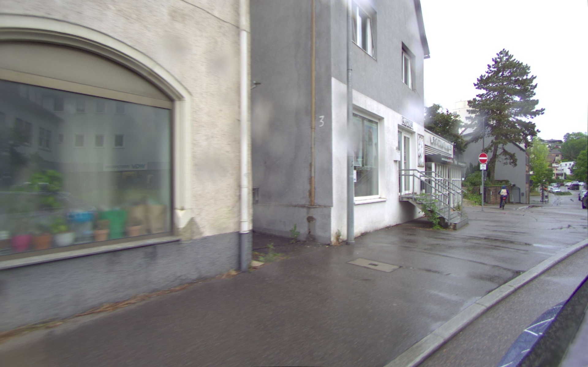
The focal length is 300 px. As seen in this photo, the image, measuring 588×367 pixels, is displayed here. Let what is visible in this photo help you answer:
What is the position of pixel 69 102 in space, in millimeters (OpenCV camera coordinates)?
(-2601, -878, 3577)

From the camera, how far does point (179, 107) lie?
4092mm

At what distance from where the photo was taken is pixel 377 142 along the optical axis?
30.7 ft

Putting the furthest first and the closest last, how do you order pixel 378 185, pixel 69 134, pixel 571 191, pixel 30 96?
pixel 571 191
pixel 378 185
pixel 69 134
pixel 30 96

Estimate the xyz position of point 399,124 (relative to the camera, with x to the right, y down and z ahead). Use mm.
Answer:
(3803, -1869, 10594)

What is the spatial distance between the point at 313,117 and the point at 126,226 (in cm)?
453

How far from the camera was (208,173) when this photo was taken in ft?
14.3

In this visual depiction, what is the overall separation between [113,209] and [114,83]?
1.45 m

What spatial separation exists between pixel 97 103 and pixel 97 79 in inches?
15.1

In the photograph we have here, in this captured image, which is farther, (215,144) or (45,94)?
(215,144)

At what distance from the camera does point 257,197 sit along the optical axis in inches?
309

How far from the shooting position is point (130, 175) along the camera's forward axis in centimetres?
382

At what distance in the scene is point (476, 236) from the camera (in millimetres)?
7798

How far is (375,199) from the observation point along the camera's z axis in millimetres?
8862

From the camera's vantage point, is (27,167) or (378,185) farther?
(378,185)

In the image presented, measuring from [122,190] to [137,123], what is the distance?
86 centimetres

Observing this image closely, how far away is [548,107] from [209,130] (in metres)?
42.3

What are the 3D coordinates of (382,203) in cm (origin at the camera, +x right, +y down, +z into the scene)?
(272, 66, 891)

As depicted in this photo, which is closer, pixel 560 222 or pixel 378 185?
pixel 378 185

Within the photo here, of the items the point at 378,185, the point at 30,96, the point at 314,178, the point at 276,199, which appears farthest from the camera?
the point at 378,185

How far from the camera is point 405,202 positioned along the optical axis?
34.7 feet

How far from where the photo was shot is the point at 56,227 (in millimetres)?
3207

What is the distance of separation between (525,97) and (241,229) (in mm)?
41828
